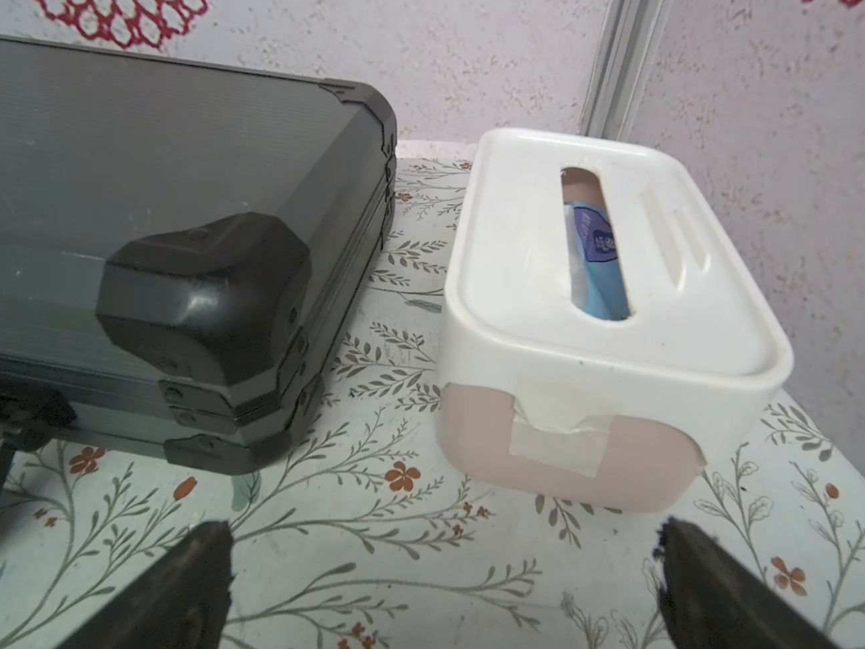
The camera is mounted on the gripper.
1. Where do I need to move, side to side and up and down, to be pointing at the thicker dark grey case located at x=101, y=225 in inches?
Left: 5 inches, up: 2 inches
